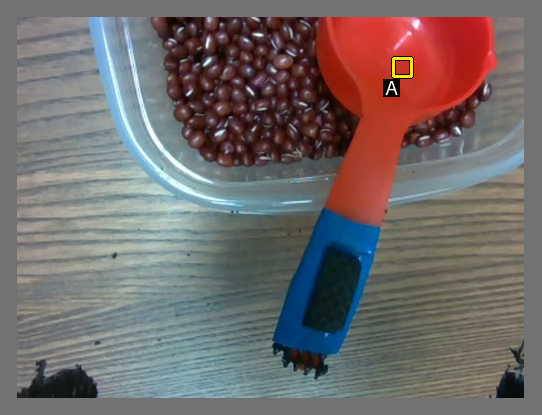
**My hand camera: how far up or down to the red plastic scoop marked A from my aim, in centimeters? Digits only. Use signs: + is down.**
-7

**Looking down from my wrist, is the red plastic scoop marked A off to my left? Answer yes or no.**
no

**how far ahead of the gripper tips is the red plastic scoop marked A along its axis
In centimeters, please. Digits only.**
8

